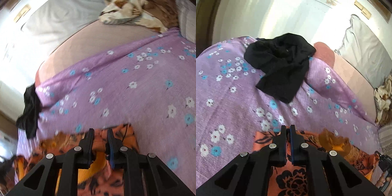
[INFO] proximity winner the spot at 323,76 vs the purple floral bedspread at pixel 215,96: purple floral bedspread at pixel 215,96
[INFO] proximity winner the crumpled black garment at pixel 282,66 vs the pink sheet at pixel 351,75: crumpled black garment
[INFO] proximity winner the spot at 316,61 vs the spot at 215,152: spot at 215,152
